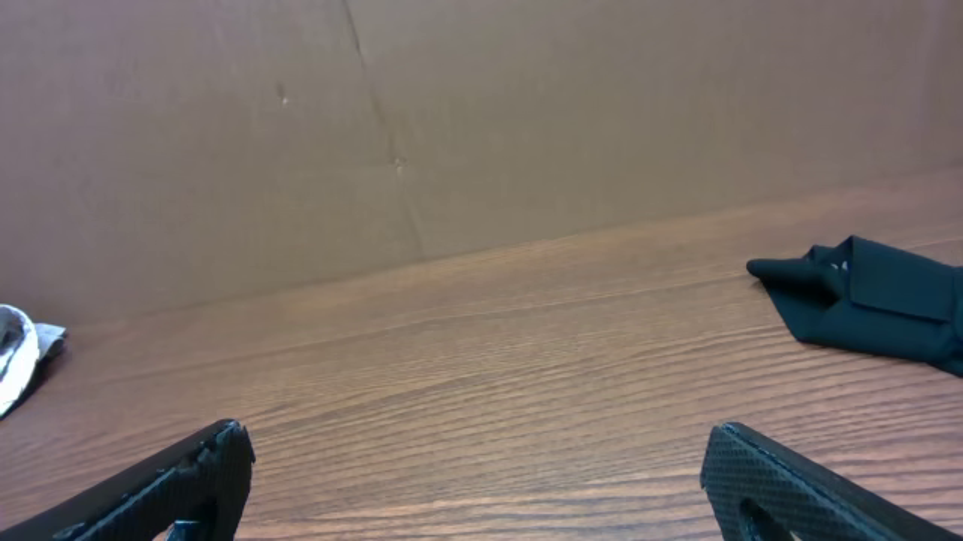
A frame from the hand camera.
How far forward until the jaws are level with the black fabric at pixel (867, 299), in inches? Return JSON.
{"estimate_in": 9.2}
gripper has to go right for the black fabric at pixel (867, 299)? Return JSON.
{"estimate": true}
